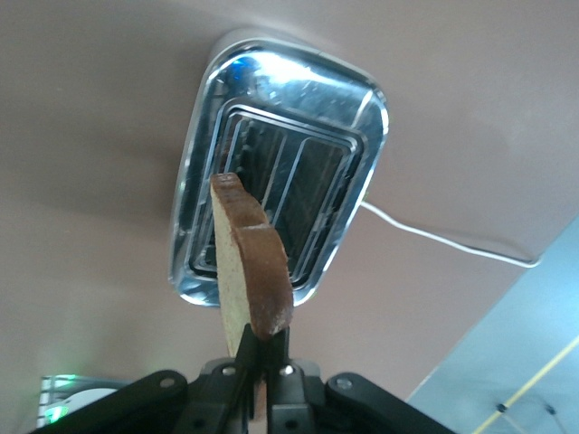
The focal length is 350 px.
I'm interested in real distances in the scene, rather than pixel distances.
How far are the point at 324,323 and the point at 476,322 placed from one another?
33.2cm

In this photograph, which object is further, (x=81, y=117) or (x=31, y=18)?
(x=81, y=117)

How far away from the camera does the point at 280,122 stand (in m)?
0.262

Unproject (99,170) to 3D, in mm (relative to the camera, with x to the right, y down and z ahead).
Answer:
(-244, -61, 440)

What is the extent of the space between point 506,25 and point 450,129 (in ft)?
0.444

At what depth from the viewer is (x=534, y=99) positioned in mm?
486

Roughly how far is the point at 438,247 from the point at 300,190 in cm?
38.3

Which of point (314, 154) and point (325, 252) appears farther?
point (325, 252)

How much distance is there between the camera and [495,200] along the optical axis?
1.857ft

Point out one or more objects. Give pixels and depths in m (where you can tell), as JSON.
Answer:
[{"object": "white cord", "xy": [449, 242]}, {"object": "bread", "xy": [251, 268], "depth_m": 0.146}, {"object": "toaster", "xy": [280, 162], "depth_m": 0.285}]

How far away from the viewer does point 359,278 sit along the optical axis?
1.984 feet

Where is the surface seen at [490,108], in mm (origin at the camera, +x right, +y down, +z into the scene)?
(276, -153, 482)

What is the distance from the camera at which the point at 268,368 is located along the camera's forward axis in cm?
12.3

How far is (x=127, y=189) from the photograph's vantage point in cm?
45.8

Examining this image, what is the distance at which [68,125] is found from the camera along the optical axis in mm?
407

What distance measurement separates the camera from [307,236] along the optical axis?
1.100 ft

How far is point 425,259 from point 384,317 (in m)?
0.143

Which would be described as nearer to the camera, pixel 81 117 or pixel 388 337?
pixel 81 117
